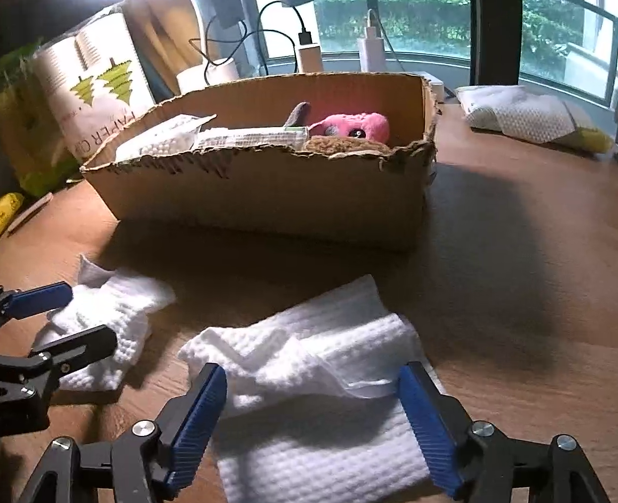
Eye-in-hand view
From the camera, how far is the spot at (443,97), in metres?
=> I'd estimate 0.331 metres.
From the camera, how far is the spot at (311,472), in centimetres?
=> 9.6 centimetres.
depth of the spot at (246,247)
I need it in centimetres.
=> Its depth is about 19.1 centimetres.
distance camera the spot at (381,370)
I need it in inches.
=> 4.5 inches from the camera.
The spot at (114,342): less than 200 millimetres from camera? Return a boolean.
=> True
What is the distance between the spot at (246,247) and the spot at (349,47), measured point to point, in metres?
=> I'd say 1.902 metres.
